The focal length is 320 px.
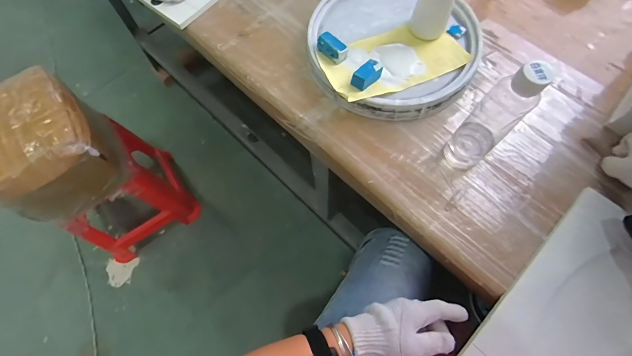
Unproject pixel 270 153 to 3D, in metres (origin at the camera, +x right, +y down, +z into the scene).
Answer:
(-0.164, -0.088, 1.117)

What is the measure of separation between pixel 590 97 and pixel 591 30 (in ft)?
0.488

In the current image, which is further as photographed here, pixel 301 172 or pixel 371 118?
pixel 301 172

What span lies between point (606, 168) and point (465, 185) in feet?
0.645

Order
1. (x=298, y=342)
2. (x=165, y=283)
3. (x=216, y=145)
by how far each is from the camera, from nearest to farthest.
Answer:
(x=298, y=342) → (x=165, y=283) → (x=216, y=145)

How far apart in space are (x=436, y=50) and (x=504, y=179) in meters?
0.243

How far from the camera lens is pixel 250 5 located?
0.636m

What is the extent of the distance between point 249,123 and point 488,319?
934 mm

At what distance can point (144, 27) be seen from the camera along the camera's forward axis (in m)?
1.283

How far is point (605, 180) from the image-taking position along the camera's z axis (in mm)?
473

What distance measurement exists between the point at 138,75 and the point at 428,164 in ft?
5.045

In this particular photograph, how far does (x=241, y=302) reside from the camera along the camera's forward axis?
116.8cm

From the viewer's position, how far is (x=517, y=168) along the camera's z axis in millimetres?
495

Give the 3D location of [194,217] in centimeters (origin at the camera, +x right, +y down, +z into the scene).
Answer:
(-49.0, 15.9, 125.6)

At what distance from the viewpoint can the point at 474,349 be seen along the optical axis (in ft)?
1.288

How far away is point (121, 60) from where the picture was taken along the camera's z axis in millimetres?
1569

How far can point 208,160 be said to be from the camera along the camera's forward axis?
4.387ft

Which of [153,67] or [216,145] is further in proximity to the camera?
[153,67]

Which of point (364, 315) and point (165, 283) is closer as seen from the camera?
point (364, 315)

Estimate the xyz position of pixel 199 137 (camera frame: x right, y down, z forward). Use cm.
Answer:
(-51.0, -17.5, 137.4)

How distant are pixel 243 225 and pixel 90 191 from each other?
541 millimetres

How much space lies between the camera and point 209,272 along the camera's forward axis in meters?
1.214

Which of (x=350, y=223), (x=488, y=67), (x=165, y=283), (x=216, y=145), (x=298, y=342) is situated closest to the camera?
(x=298, y=342)
